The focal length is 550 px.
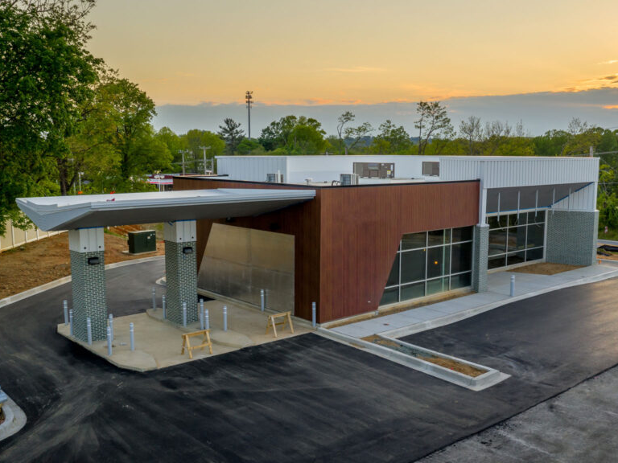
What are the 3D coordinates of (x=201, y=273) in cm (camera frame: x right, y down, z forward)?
(-469, 186, 2476)

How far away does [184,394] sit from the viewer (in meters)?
13.4

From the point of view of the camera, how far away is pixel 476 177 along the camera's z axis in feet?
76.7

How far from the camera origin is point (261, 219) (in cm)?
2090

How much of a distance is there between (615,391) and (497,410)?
3399 mm

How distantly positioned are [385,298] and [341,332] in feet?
11.7

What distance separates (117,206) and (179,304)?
4.86 m

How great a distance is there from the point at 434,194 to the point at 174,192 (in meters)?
9.75

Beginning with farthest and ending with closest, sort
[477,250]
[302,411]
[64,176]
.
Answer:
[64,176] → [477,250] → [302,411]

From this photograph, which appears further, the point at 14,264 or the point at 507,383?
the point at 14,264

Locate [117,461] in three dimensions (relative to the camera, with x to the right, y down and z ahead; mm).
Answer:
(-3465, 4199, 10376)

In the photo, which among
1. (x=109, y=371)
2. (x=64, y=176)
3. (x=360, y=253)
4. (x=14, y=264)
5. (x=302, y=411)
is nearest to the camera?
(x=302, y=411)

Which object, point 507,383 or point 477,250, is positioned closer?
point 507,383

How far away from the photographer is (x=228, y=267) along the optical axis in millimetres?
22995

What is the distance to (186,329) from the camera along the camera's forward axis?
18.6m

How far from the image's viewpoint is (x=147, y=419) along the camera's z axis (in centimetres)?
1203

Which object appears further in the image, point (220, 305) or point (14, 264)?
point (14, 264)

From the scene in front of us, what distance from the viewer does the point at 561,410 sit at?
12.2 metres

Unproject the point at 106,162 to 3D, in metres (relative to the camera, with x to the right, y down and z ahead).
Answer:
(-15.21, -5.19, 43.07)

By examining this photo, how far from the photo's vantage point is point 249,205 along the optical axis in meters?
18.1

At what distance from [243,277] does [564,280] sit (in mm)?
15398

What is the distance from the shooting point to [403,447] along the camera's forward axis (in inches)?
419

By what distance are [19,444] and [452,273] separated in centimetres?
1708
